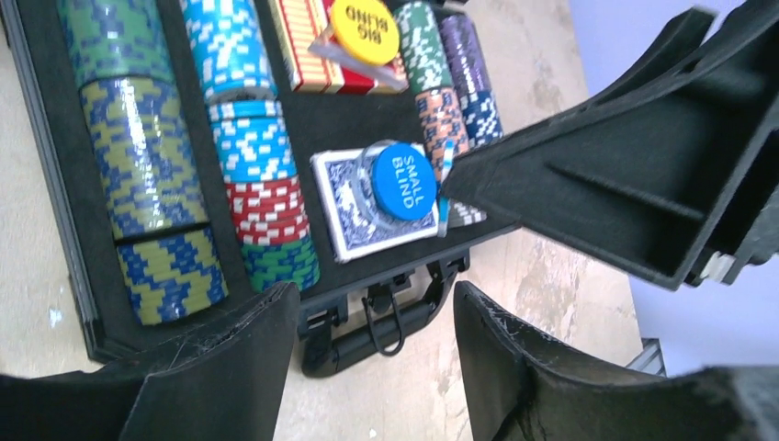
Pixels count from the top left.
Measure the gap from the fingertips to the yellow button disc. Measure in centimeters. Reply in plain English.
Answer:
The straight-line distance between the gripper tips and the yellow button disc is 18.8 centimeters.
